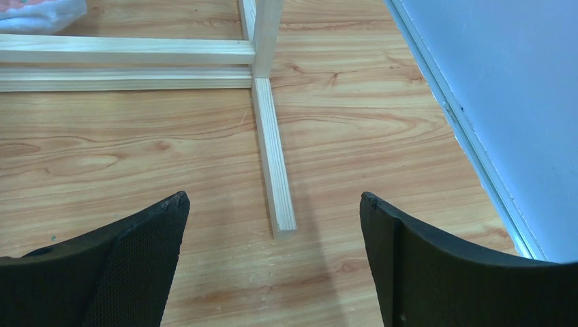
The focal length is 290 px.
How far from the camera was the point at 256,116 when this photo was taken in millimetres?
236

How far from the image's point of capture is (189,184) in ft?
0.689

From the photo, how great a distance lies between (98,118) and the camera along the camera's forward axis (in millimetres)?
219

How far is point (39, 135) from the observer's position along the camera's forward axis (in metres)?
0.205

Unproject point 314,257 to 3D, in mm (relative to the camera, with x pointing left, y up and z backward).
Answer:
(-20, -66, -203)

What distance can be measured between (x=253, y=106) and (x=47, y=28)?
0.164 meters

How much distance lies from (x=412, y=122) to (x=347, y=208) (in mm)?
115

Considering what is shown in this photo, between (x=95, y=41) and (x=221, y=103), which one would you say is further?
(x=221, y=103)

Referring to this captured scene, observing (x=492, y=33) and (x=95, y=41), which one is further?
(x=492, y=33)

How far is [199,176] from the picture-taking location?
214 mm

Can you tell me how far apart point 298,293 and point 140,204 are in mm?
121

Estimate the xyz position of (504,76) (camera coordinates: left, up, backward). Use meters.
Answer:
(-0.225, 0.088, -0.300)

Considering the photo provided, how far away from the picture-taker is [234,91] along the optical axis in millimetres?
254

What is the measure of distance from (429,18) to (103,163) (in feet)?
1.341

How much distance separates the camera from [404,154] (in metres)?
0.259

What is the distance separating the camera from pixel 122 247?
0.089 m

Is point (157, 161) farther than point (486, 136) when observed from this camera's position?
No

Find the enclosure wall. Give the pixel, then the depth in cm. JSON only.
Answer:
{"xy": [491, 102], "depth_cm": 31.6}
